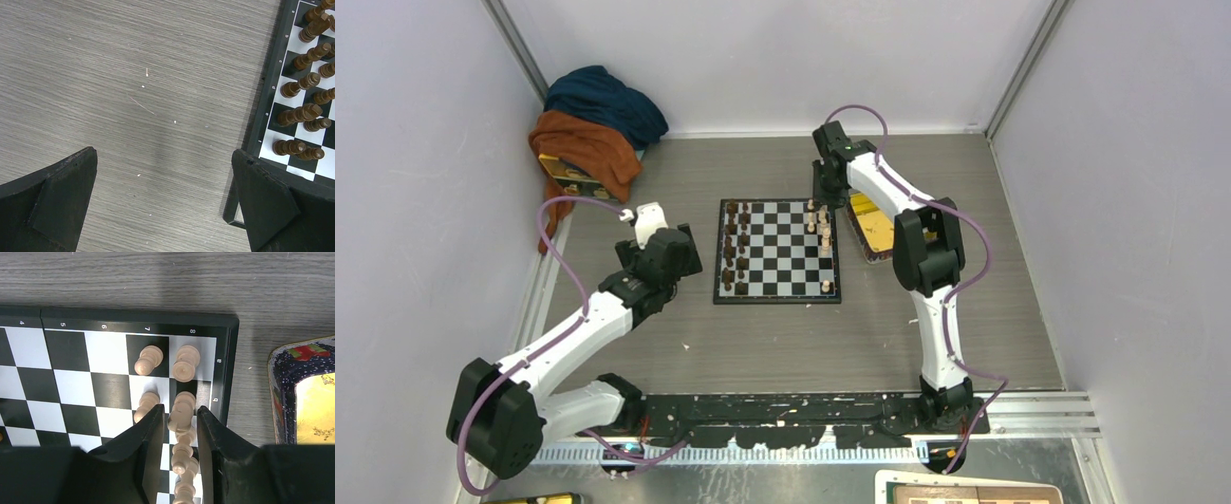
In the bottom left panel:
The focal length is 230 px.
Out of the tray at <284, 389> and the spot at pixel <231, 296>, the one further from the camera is the spot at pixel <231, 296>.
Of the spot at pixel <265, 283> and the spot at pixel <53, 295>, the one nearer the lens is the spot at pixel <265, 283>.
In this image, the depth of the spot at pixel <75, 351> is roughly one hundred seventy-eight millimetres.
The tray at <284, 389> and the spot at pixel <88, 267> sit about one hundred fifty-six millimetres from each other.
